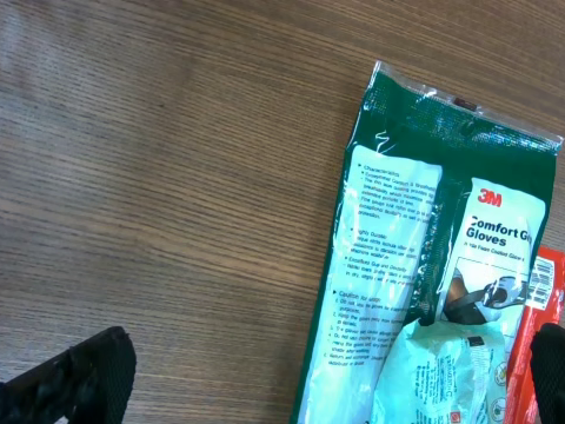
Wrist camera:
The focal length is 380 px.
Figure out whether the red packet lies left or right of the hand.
Right.
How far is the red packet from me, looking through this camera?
24.1 cm.
